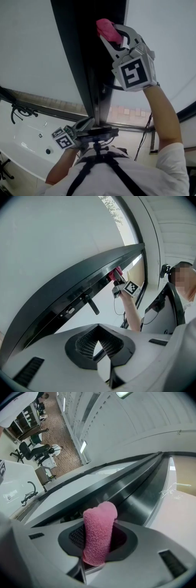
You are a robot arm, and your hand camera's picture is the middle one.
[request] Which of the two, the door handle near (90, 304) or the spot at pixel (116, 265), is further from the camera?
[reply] I think the spot at pixel (116, 265).
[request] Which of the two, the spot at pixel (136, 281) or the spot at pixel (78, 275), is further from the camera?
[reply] I think the spot at pixel (136, 281).
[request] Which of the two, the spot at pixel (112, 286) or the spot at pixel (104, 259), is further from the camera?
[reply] I think the spot at pixel (112, 286).
